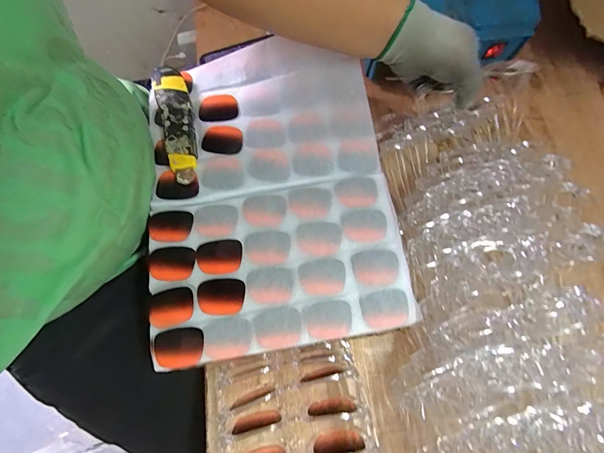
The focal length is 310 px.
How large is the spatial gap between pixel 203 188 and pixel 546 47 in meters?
0.584

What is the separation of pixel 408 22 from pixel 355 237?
8.62 inches

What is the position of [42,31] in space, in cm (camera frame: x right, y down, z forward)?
(-18.5, -13.9, 22.4)

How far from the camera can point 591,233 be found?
332 mm

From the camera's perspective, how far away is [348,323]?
313 millimetres

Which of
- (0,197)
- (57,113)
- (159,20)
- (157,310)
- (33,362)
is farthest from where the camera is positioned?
(159,20)

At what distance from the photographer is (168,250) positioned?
33.6 cm

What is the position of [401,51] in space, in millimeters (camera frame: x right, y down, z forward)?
(106, -187, 335)

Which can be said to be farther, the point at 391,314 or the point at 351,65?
the point at 351,65

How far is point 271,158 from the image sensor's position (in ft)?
1.232

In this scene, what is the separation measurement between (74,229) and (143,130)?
0.139 m

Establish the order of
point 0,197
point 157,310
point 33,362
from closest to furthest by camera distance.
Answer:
point 0,197
point 157,310
point 33,362

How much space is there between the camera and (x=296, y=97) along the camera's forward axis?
15.22 inches

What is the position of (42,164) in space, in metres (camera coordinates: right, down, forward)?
(-0.208, -0.050, 0.252)

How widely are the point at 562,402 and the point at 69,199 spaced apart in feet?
1.512

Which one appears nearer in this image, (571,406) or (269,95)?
(571,406)

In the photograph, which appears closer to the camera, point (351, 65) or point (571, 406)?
point (571, 406)

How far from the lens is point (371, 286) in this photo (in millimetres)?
324

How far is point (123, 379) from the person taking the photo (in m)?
0.377

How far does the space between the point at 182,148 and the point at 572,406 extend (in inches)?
17.83

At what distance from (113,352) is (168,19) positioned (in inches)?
28.58

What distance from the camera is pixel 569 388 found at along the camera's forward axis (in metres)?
0.276

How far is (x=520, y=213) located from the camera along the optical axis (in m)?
0.350
